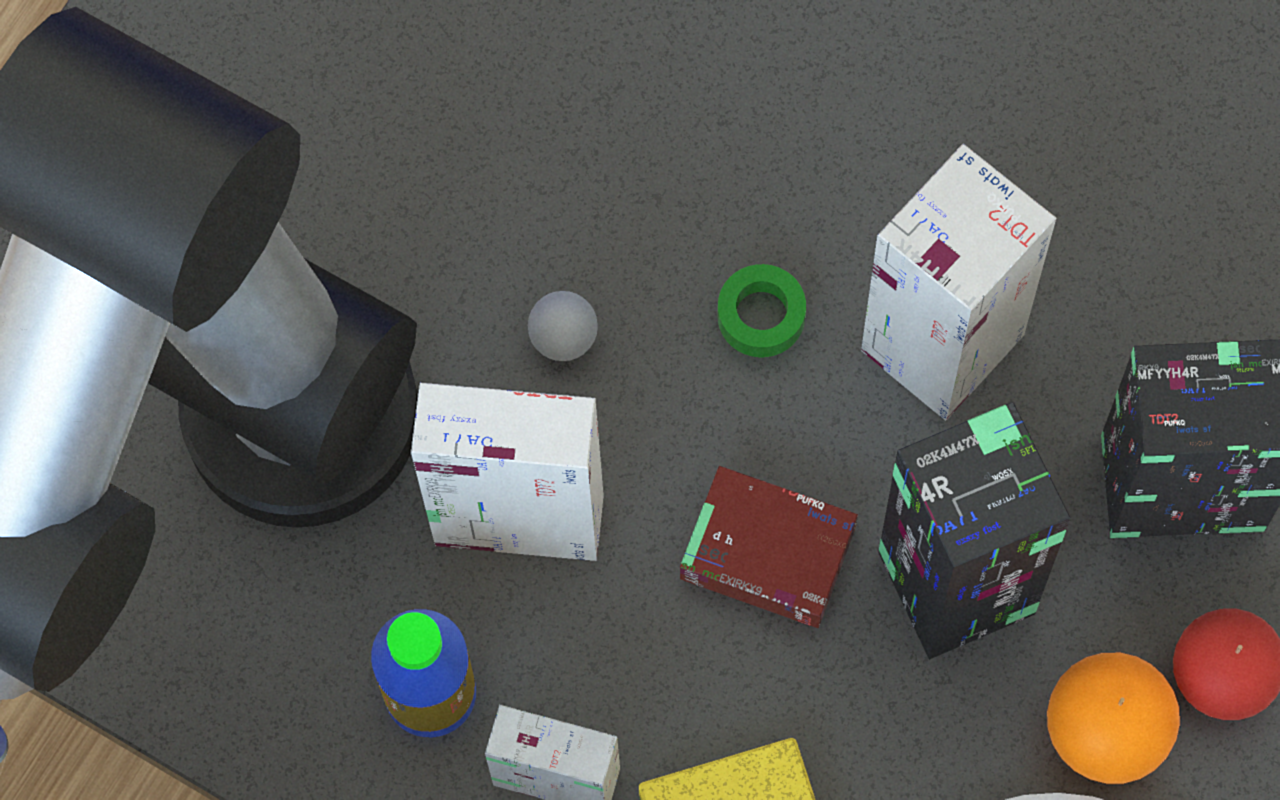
The camera sees the box located at (1194, 440) at a depth of 190 cm.
The bottle located at (424, 672) lies at roughly 193 cm from the camera.
From the viewpoint of this photo, pixel (1134, 80) is 215 cm away.
